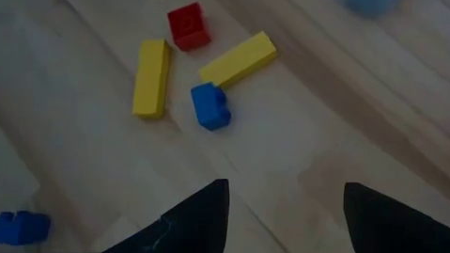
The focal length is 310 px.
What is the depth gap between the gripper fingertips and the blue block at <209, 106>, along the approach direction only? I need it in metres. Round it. 0.15 metres
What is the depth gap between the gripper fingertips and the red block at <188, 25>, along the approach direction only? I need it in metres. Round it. 0.20 metres
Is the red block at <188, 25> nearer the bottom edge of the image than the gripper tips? No
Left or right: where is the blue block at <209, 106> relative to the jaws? Left
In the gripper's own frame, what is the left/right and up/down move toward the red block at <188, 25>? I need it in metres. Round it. Left: 0.08 metres and up: 0.05 metres
